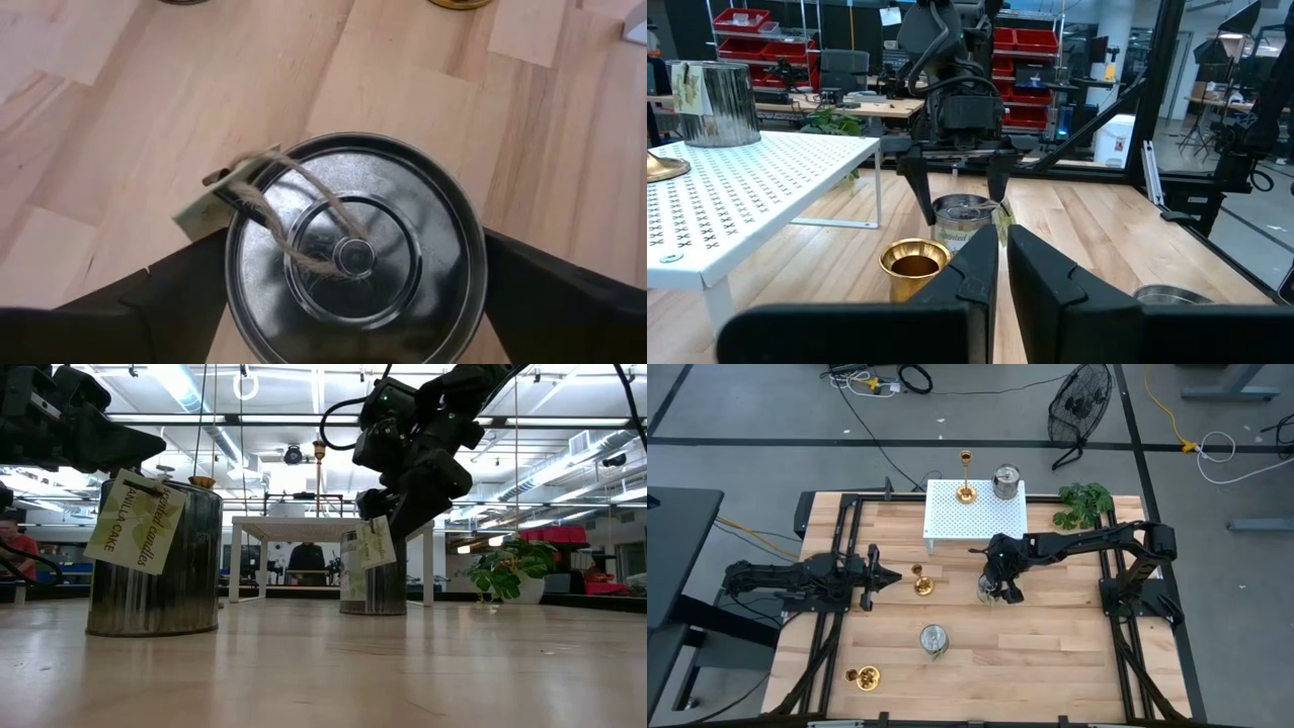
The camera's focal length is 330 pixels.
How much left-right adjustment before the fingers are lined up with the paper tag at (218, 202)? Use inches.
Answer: Maybe 1.6 in left.
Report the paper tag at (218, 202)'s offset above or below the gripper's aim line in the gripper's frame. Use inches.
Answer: I'd say 0.6 in up.
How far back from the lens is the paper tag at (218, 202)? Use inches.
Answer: The paper tag at (218, 202) sits about 3.8 in away.
